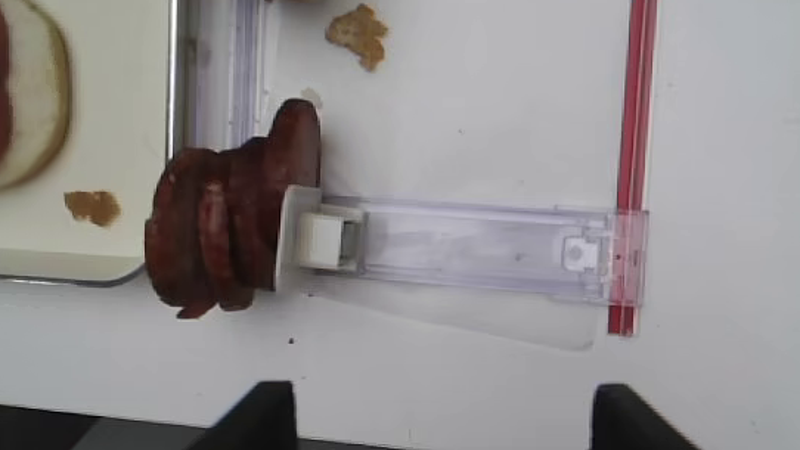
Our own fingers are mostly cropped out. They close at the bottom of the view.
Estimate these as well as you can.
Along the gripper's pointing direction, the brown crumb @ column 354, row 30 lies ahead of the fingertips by 212 mm.
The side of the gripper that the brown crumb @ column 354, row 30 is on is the left.
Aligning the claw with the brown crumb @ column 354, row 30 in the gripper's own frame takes 36 mm left and 45 mm up.
